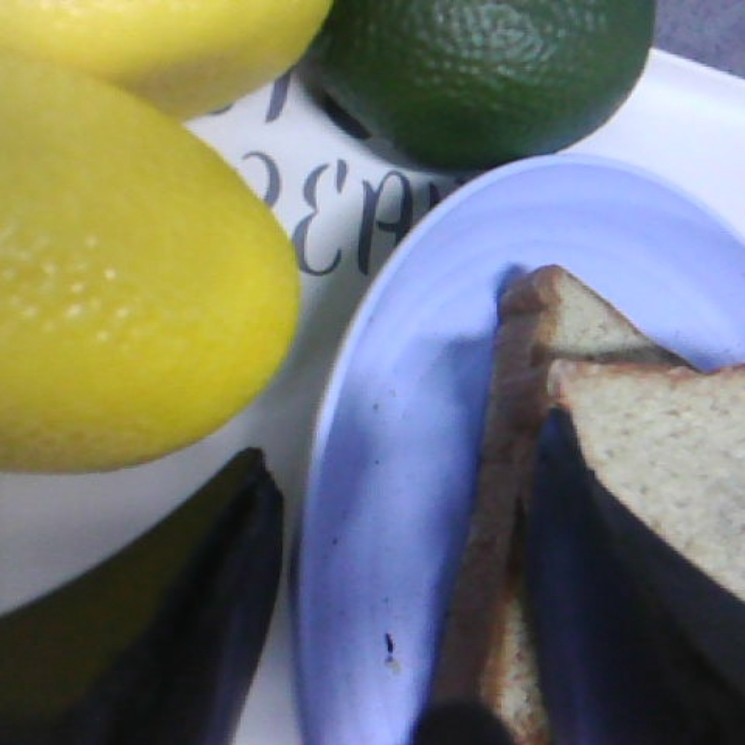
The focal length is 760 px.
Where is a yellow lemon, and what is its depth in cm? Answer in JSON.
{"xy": [83, 280], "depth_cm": 8.4}
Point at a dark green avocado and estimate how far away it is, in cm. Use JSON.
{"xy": [483, 69], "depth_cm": 16.3}
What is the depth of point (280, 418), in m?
0.165
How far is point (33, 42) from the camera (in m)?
0.104
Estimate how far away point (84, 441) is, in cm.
9.3
